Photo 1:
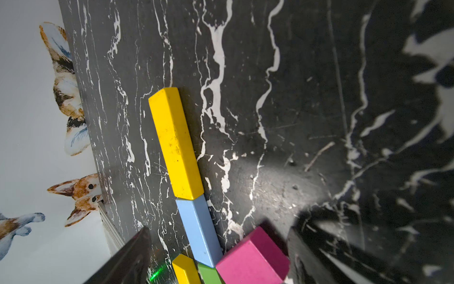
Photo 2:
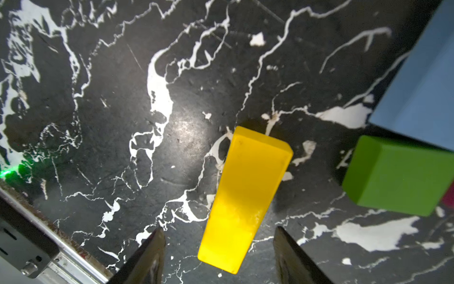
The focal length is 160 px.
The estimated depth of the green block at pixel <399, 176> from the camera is 74 millimeters.
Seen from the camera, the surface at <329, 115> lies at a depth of 82 millimeters.
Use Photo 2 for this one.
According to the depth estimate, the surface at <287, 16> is 71 millimeters from the camera.
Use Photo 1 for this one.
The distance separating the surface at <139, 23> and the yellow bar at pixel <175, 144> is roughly 112 millimeters.
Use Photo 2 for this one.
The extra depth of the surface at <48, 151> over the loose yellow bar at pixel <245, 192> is 30 millimeters.
